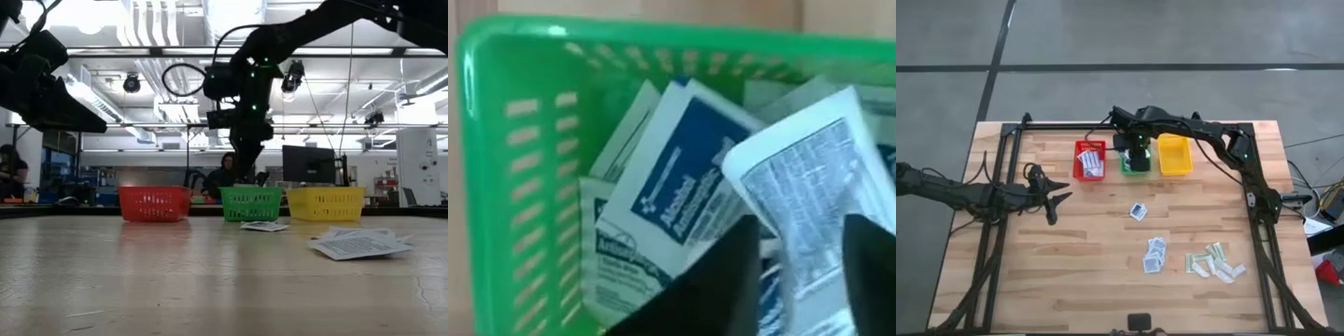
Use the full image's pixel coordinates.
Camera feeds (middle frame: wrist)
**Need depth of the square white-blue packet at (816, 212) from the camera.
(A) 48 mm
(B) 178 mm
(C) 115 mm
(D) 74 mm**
C

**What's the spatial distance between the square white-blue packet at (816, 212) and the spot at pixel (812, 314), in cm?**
2.6 cm

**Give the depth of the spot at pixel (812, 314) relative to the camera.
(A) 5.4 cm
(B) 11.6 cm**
B

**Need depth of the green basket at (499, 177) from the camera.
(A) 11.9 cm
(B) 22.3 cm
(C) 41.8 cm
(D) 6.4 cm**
A

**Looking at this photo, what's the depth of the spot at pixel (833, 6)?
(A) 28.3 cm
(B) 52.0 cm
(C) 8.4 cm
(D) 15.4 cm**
D

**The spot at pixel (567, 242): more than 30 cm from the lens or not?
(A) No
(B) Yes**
A

